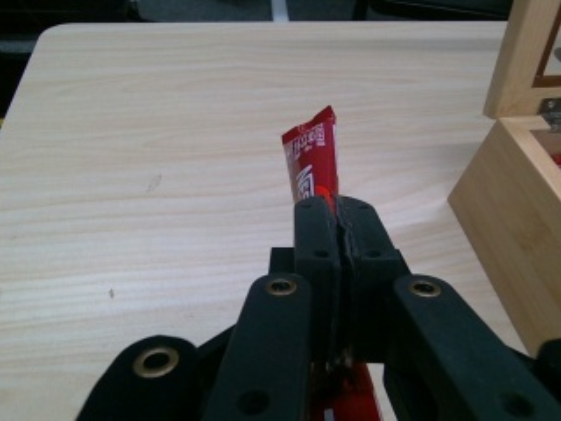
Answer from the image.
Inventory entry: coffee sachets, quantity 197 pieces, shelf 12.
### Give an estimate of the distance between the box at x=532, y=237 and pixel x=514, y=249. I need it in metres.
0.016

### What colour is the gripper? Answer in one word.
Black

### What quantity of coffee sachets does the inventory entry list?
197 pieces

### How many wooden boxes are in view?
There is one wooden box in view.

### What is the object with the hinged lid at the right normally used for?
It is normally used for storing small items.

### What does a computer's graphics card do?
It processes and produces the images shown on the screen.

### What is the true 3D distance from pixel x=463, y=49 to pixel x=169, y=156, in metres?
0.330

